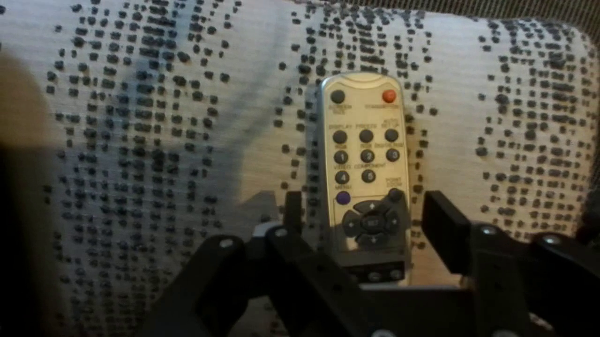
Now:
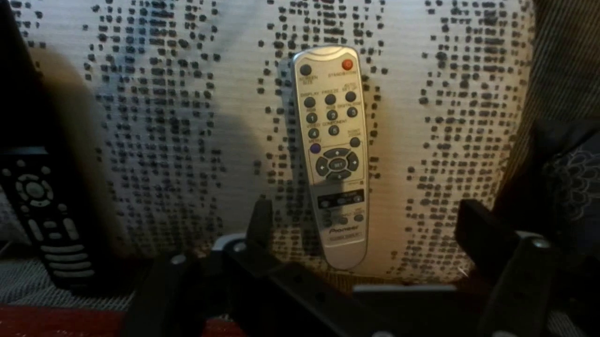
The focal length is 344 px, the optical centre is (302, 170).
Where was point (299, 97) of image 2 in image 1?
[326, 130]
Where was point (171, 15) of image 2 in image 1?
[172, 23]
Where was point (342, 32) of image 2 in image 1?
[382, 62]
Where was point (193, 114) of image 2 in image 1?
[186, 148]
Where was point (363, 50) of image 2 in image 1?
[407, 85]
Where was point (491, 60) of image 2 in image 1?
[560, 109]
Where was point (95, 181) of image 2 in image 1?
[37, 231]
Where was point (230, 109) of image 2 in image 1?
[236, 144]
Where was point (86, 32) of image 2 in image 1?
[58, 34]
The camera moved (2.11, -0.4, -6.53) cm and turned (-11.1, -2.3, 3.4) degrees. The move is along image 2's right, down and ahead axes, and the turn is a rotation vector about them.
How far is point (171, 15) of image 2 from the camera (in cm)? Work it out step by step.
Same point in image 1: (172, 23)
Lens distortion: small
With the camera's turn undone = (172, 23) rotated by (11.1, 2.3, -3.4) degrees = (163, -52)
Disparity in y = -52 - 15 = -67 px
Pixels from centre = -52 - 170 = -222 px
Depth = (focal length × move down - pixels from centre × move ahead) / disparity = (344 × (-0.4) - (-222) × (-6.53)) / (-67) = (-137.6 - 1449.66) / (-67) = -1587.26 / (-67) = 23.7 cm
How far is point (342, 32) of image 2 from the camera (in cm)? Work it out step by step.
Same point in image 1: (382, 62)
Lens distortion: small
With the camera's turn undone = (382, 62) rotated by (11.1, 2.3, -3.4) degrees = (395, -24)
Disparity in y = -24 - 32 = -56 px
Pixels from centre = -24 - 170 = -194 px
Depth = (focal length × move down - pixels from centre × move ahead) / disparity = (344 × (-0.4) - (-194) × (-6.53)) / (-56) = (-137.6 - 1266.82) / (-56) = -1404.42 / (-56) = 25.1 cm
